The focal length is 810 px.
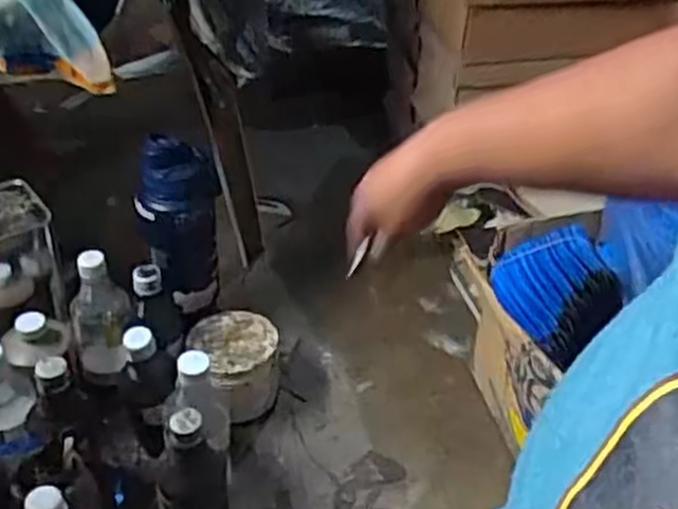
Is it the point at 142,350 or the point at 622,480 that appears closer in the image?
the point at 622,480

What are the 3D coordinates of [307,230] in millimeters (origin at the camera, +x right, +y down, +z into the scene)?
(-49, -38, 1260)

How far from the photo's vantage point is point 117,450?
94.4 centimetres

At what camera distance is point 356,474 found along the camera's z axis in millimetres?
931

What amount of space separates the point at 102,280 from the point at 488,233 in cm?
48.3

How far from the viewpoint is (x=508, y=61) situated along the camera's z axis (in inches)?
41.22

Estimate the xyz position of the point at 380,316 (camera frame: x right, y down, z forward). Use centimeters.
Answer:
(5.6, 8.5, 111.0)

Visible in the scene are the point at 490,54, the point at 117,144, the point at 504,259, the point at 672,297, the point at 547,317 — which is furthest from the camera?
the point at 117,144

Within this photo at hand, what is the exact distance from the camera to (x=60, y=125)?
143.0 cm

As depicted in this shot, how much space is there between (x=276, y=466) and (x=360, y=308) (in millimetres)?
268

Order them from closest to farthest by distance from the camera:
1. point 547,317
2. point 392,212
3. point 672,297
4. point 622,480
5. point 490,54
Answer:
point 622,480
point 672,297
point 392,212
point 547,317
point 490,54

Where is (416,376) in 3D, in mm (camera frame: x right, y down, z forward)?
(98, 154, 1031)

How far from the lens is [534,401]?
0.83 metres

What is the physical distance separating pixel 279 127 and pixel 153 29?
603 mm

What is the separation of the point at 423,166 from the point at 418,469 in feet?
1.67

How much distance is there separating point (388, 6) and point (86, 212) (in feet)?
1.98

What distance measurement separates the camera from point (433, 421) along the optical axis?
0.99m

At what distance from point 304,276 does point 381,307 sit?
0.13m

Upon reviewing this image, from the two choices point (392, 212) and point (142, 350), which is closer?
point (392, 212)

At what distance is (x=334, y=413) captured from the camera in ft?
3.27

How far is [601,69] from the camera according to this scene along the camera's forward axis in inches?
17.31

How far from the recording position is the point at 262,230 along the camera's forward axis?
1.23 meters

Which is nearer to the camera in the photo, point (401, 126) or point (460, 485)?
point (460, 485)
